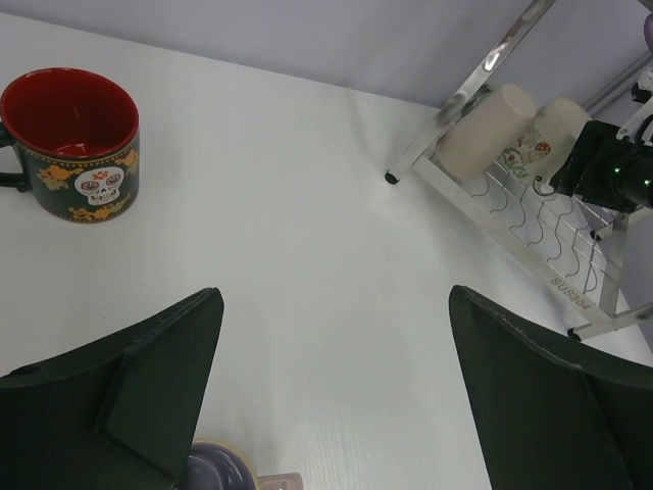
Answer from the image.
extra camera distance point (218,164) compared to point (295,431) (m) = 0.111
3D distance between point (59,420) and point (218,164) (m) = 0.478
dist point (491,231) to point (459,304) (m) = 0.470
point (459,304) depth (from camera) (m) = 0.135
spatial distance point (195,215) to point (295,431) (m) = 0.263
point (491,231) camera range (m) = 0.566
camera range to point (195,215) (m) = 0.467
